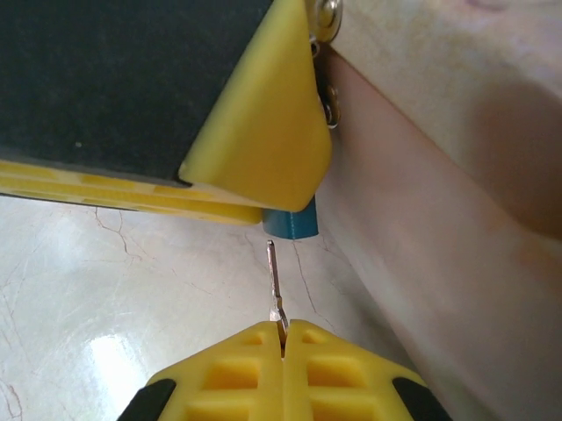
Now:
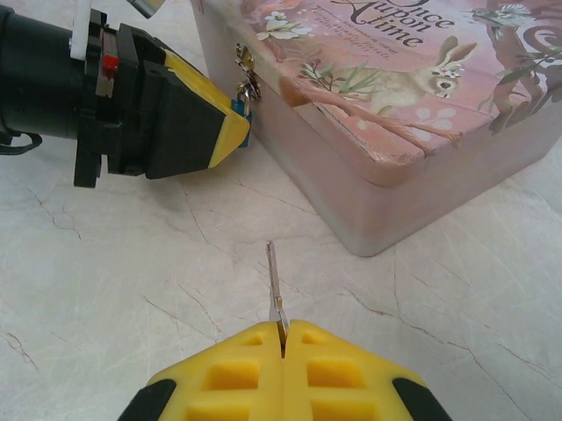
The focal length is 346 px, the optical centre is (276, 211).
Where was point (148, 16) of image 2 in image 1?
moved
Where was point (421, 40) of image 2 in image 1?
out of view
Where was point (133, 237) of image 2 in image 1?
[199, 268]
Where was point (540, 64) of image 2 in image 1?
out of view
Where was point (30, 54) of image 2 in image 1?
out of view
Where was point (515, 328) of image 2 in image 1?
out of view
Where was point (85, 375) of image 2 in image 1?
out of view
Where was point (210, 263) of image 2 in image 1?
hidden
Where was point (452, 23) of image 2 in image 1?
out of view
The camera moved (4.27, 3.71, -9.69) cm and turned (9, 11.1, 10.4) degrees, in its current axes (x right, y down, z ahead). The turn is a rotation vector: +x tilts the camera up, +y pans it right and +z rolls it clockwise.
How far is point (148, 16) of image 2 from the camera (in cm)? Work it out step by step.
Match in image 1: it moved, so can't triangulate
Depth ≈ 16.2 cm
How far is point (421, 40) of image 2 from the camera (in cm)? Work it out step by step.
Match in image 1: out of view, so can't triangulate
Depth ≈ 18.8 cm
